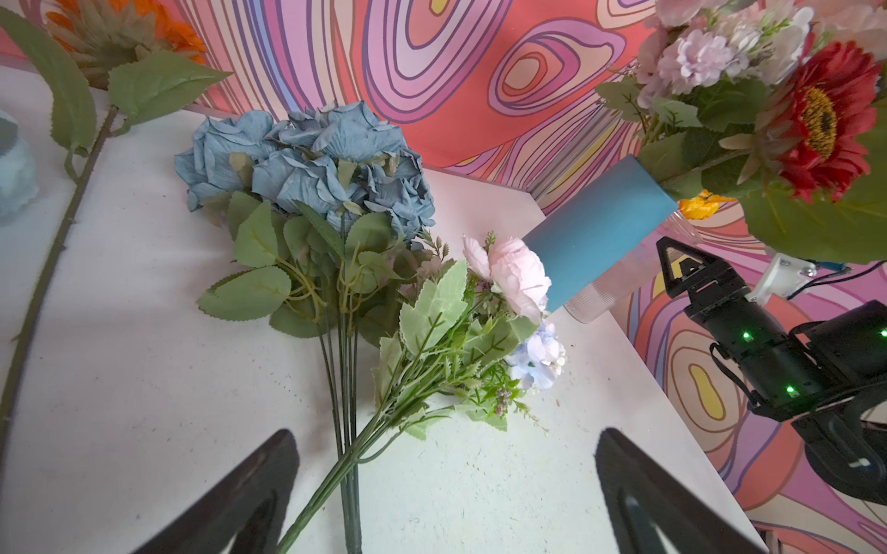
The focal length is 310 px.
If I exchange the positions of the blue vase at (600, 231) and the crossed stems at (350, 451), which way does the blue vase at (600, 231) travel in this photo, left or right?
Left
From the camera's perspective, if the gripper moves sideways to knock the crossed stems at (350, 451) aside, is the gripper side farthest from the crossed stems at (350, 451) its right or left?
Right
